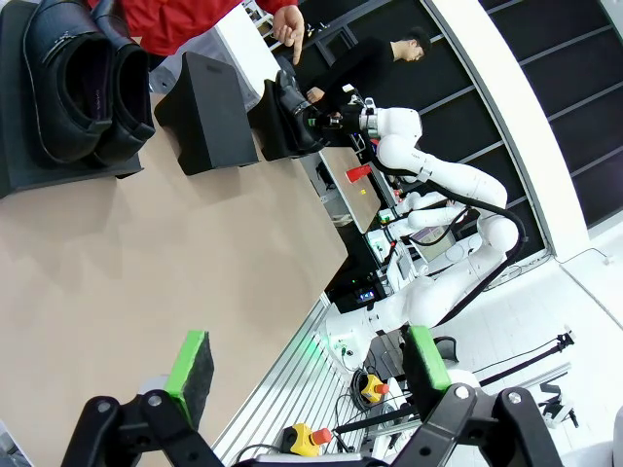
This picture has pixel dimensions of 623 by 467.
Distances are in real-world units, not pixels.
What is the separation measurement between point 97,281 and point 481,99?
4612 mm

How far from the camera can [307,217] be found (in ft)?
3.603

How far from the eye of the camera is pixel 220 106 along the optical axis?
683 mm

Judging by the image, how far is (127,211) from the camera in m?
0.475

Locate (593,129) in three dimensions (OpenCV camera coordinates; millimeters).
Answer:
(3498, -1352, 3212)

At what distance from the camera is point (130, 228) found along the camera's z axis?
0.468 m

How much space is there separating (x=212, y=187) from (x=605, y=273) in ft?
12.161

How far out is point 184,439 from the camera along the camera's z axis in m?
0.081

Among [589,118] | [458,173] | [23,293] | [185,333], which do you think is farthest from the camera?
[589,118]

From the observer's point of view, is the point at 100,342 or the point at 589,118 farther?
the point at 589,118

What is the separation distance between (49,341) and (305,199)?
3.063 feet

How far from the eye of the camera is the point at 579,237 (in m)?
3.425

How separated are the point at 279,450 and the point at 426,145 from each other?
424.0cm

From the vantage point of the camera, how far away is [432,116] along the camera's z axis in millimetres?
4153

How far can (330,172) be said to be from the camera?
2.083m

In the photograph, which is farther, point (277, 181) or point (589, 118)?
point (589, 118)

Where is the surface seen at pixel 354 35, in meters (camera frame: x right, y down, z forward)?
(0.603, -2.795, 4.272)

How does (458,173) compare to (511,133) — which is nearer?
(458,173)

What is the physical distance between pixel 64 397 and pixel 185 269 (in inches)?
11.44

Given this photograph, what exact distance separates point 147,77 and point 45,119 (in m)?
0.142

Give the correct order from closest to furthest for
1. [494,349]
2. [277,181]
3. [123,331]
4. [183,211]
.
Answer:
[123,331] → [183,211] → [277,181] → [494,349]

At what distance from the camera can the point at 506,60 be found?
3.441 metres

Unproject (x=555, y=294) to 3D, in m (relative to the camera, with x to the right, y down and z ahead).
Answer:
(2.503, 0.567, 2.980)
